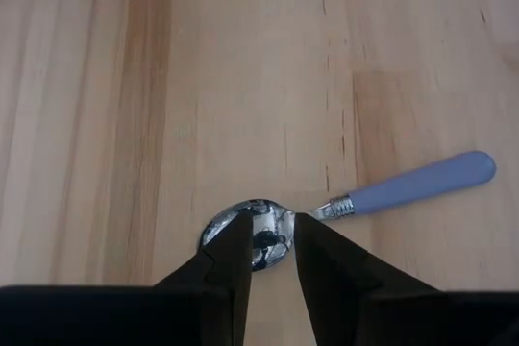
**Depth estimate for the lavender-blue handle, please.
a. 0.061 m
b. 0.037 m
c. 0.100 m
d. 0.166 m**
d

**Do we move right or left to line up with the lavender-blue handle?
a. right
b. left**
a

